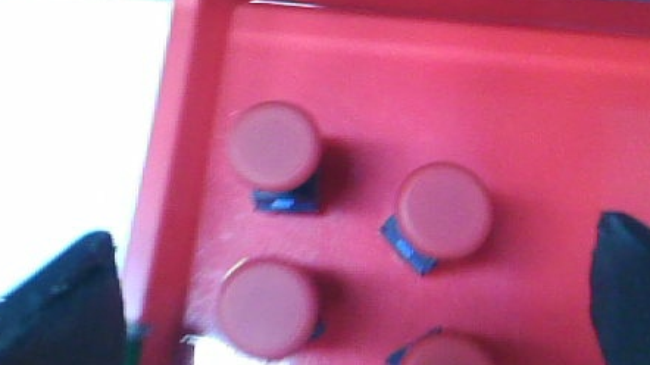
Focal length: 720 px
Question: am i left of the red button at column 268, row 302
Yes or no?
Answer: no

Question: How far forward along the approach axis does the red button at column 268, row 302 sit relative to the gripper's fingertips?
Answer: About 12.4 centimeters, forward only.

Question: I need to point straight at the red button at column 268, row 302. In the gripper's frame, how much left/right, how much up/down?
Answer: Move the gripper 3.4 centimeters to the left and 10.0 centimeters down.

